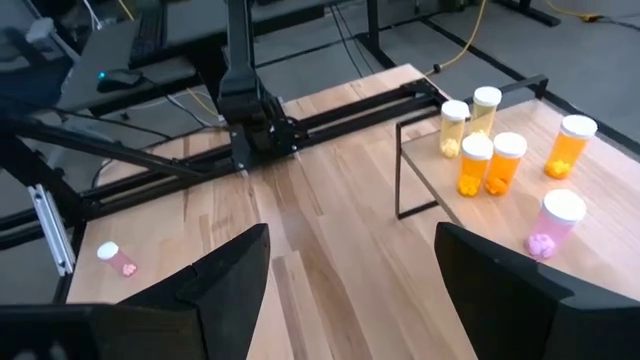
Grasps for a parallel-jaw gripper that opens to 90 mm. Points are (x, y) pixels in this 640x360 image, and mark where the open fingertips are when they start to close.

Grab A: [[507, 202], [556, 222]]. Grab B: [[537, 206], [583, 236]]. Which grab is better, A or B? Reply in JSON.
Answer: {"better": "B", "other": "finger_hits_object"}

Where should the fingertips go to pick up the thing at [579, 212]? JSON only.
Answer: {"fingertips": [[520, 212], [585, 243]]}

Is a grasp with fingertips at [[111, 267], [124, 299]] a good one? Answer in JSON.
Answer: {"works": false, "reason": "finger_hits_object"}

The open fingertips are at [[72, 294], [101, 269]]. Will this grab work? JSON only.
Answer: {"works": false, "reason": "misses"}

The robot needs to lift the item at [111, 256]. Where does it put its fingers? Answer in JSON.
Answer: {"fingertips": [[105, 272], [131, 248]]}

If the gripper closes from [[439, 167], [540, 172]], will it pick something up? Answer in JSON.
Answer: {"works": true}

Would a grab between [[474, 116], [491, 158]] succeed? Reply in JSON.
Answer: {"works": false, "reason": "finger_hits_object"}

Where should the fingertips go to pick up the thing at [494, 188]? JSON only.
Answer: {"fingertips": [[442, 165], [536, 167]]}

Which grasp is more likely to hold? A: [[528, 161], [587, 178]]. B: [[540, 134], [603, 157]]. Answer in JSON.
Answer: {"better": "B", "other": "misses"}

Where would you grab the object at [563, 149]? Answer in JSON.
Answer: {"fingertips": [[540, 140], [596, 157]]}

